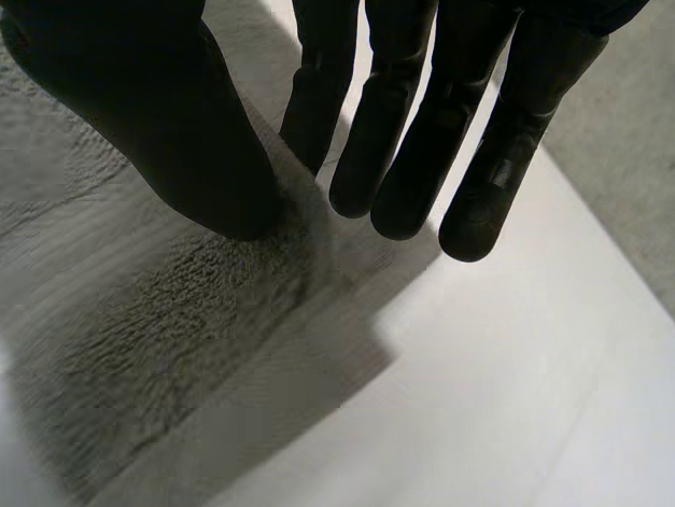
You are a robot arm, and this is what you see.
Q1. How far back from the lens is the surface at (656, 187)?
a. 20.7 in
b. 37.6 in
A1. a.

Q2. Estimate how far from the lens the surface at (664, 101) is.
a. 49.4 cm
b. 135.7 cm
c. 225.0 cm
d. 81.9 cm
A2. a.

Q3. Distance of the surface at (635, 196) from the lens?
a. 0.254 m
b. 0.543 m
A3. b.

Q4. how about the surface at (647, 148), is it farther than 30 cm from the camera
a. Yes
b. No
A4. a.

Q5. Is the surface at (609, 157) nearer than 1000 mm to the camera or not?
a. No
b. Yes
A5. b.

